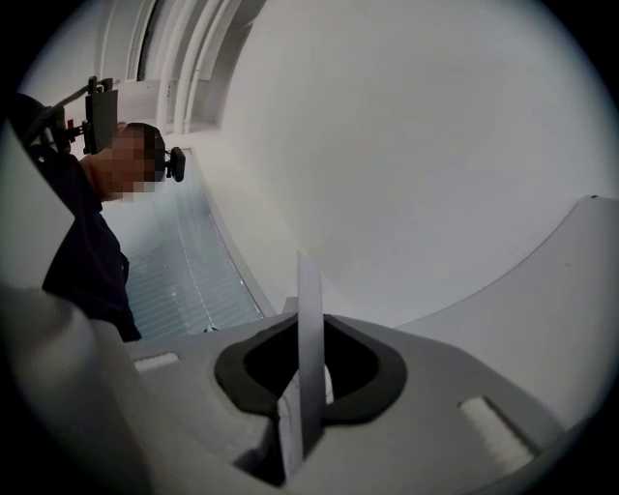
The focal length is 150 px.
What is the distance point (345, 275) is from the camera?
49.9 cm

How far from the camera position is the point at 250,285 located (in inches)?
20.03

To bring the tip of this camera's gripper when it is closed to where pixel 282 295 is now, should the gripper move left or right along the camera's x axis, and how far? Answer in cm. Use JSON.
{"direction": "left", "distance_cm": 9.9}

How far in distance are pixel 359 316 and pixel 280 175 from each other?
65.9cm

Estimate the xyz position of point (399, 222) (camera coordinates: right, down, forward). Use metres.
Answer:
(0.221, -0.056, 0.330)

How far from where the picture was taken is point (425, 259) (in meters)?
0.306

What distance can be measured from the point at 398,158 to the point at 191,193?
893 millimetres

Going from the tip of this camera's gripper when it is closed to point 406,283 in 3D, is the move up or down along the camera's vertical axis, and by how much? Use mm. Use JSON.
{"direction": "down", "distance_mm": 53}

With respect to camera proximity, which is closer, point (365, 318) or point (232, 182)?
point (365, 318)

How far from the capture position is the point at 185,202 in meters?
0.572

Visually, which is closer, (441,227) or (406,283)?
(441,227)

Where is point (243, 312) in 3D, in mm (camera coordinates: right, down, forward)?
(-231, 230, 447)

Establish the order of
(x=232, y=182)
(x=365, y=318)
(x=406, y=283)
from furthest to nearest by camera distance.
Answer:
(x=232, y=182) → (x=365, y=318) → (x=406, y=283)

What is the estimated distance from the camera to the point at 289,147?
507mm

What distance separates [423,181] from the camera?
264 mm

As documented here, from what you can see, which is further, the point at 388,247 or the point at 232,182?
the point at 232,182

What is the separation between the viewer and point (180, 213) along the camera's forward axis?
53.2cm

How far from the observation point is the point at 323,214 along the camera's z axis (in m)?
0.491

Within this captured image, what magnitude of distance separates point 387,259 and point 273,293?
0.404m

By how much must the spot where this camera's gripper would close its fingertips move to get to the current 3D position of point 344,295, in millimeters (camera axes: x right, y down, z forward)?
(135, 136, 422)

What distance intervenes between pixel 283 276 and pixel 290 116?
0.634 metres

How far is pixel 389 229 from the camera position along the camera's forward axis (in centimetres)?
35.3

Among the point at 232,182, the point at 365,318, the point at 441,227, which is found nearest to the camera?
the point at 441,227

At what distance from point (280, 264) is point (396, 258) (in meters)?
0.426

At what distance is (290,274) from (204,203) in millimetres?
552

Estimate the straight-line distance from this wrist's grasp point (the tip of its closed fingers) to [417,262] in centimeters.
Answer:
35.0

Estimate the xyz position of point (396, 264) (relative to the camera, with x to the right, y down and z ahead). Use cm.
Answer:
(23.2, 5.2, 36.4)
